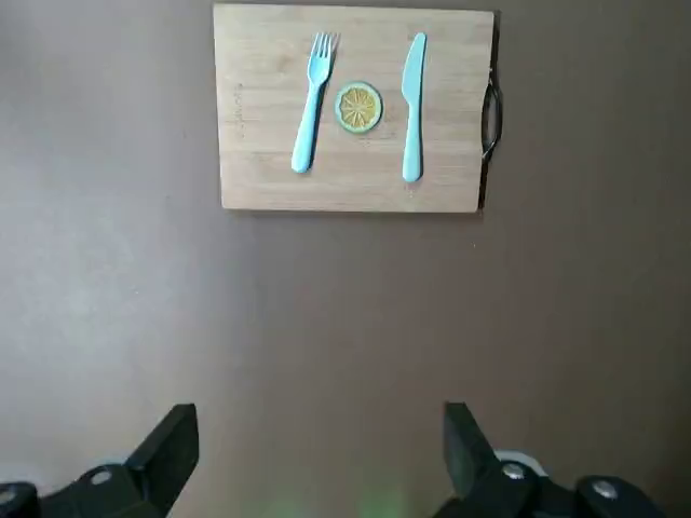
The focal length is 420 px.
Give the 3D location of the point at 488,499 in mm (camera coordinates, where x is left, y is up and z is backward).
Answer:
(-29, -49, -85)

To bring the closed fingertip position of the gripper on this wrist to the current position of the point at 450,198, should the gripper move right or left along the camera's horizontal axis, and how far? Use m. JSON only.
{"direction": "right", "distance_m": 0.145}

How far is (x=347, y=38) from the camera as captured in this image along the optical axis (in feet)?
1.65

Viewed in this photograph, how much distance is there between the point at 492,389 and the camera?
622 mm

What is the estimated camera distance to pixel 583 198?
0.56 m

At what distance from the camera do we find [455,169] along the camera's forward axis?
54.0cm

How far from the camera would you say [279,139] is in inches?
20.69

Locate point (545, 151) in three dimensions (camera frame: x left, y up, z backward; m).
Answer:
(-0.260, 0.143, -0.544)

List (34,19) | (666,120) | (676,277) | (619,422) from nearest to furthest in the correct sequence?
(34,19) → (666,120) → (676,277) → (619,422)

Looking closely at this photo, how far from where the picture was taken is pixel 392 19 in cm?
50.0

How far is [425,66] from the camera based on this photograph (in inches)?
20.14

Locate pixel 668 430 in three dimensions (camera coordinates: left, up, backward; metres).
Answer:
(-0.497, -0.261, -0.641)

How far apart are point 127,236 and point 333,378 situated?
34.8cm

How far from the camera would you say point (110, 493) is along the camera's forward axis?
89mm

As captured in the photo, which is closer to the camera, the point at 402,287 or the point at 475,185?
the point at 475,185

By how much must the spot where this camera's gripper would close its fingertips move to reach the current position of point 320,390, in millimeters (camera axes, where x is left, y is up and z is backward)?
(31, -137, -463)

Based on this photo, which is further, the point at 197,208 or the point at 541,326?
the point at 541,326

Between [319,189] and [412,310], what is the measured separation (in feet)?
0.70

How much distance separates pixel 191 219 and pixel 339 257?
0.671 ft

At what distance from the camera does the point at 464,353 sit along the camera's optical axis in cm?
60.8

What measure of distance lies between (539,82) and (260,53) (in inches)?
13.75

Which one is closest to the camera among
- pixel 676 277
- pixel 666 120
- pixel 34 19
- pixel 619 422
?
pixel 34 19

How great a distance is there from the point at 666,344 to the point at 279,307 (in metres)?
0.57

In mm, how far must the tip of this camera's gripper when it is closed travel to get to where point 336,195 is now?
411

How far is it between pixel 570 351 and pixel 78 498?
65.3cm

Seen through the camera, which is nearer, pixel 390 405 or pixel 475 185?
pixel 475 185

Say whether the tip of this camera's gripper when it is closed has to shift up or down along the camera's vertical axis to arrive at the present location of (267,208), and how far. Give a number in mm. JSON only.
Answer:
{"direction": "up", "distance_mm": 122}
